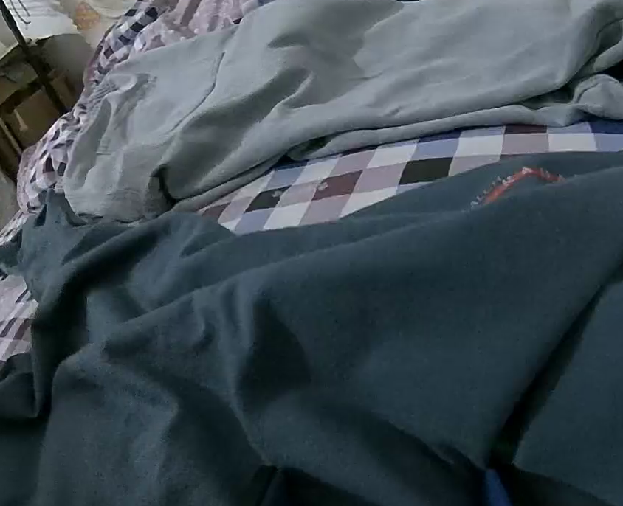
Which would the camera see as farther away: the point at column 537, row 53 or the pale grey garment at pixel column 469, row 67?
pale grey garment at pixel column 469, row 67
Which one's nearer, the point at column 279, row 56 or the point at column 325, row 375?
point at column 325, row 375
Camera-wise, the point at column 260, row 66 or the point at column 566, row 73, which is closer?
point at column 566, row 73
Check: the point at column 260, row 215 nearer than 16 centimeters to camera? Return a boolean.
False
Say how far the pale grey garment at pixel column 469, row 67 is from the point at column 292, row 400. Give it in centimetres. Leave out the unit.
28.8
What's the as-the-crow-flies distance from the point at column 325, row 375 to the point at column 260, row 215 (centimetres)? Leave out the unit.
16.2
